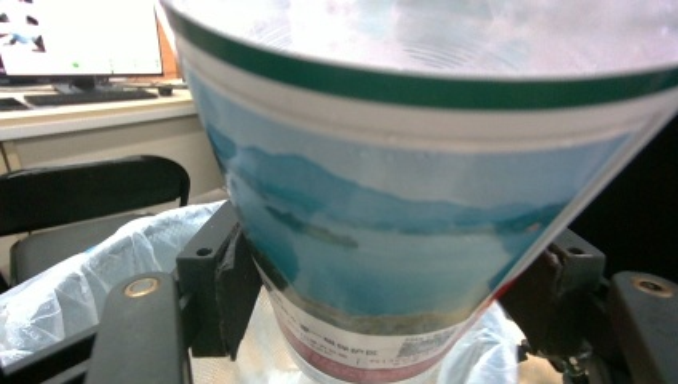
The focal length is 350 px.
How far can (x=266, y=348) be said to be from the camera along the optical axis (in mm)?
308

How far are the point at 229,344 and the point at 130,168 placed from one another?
0.863 m

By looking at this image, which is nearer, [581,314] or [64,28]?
[581,314]

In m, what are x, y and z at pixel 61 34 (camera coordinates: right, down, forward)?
(-1.097, -0.623, 1.360)

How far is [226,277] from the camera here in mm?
72

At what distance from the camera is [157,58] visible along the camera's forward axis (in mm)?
1685

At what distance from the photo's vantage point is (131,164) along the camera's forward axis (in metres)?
0.792

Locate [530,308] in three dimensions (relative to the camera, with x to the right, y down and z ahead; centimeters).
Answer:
(4.5, 2.7, 8.2)

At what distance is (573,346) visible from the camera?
3.05 inches

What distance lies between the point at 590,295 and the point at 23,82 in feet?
6.157

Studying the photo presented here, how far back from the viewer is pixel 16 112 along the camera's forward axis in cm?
114.7

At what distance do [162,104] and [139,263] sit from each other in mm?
1459

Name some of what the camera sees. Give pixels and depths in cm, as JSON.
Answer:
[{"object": "computer monitor", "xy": [79, 37], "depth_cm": 140.8}, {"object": "desk", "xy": [88, 120], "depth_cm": 126.7}]

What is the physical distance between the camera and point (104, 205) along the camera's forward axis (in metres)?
0.842

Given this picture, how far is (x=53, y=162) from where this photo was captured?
3.997 ft

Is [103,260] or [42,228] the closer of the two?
[103,260]

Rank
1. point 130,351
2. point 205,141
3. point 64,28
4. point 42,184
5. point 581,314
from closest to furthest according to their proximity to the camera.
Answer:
point 130,351, point 581,314, point 42,184, point 64,28, point 205,141

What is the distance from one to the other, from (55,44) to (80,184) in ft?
3.233
